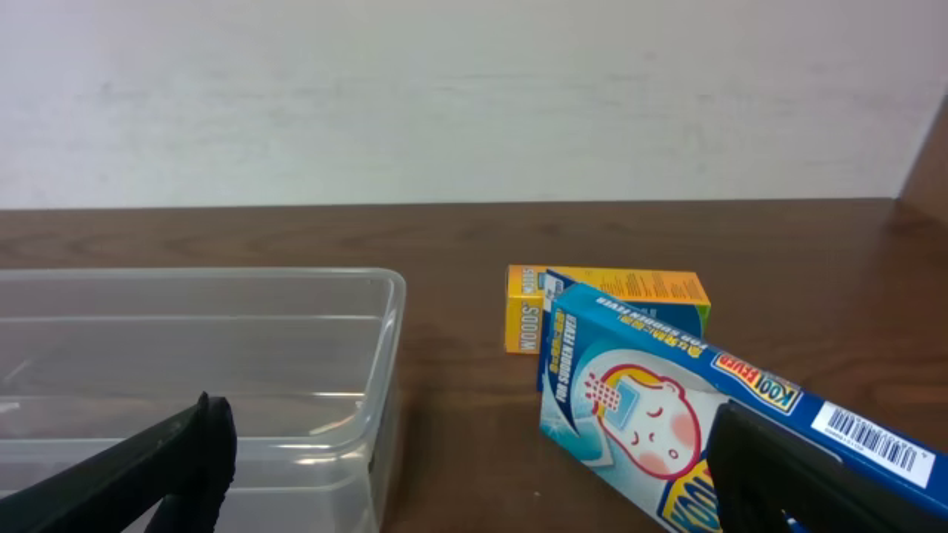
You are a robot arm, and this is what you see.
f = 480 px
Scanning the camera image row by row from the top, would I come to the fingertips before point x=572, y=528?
Yes
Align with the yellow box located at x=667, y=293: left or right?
Right
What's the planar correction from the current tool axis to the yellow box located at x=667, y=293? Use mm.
136 mm right, 87 mm down
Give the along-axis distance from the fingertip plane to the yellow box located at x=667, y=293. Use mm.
Roughly 226 mm
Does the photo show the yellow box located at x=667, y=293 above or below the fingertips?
Above
